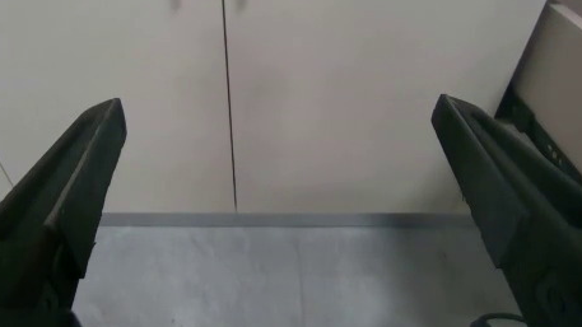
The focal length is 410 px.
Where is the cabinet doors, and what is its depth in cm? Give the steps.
Location: (354, 48)
Edges: (228, 54), (520, 54)
Size in pixels = 520 − 228 = 292 px
Real size ≈ 41.8 cm
Depth = focal length × real size / size in pixels = 410 × 41.8 / 292 = 58.7 cm
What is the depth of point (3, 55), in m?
0.581
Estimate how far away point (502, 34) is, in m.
0.567
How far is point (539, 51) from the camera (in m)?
0.580
